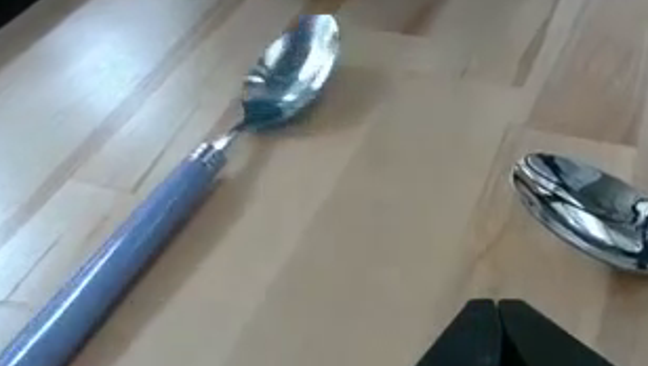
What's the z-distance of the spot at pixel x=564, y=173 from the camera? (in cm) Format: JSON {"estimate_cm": 19}
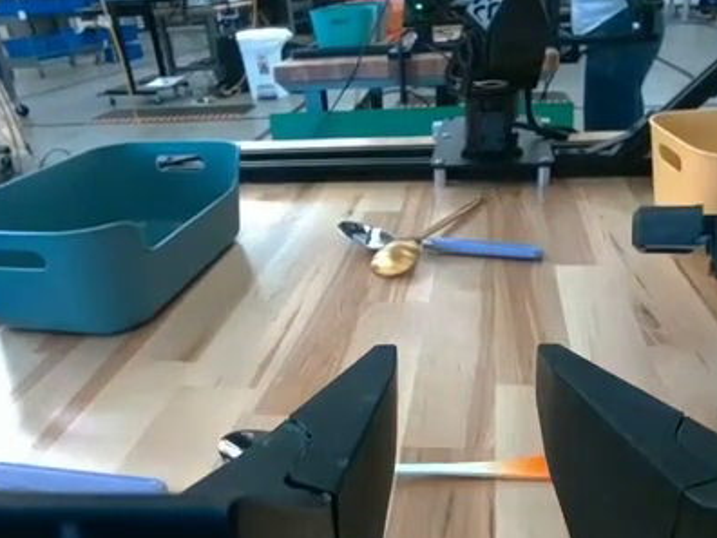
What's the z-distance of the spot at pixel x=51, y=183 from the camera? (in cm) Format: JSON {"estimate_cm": 50}
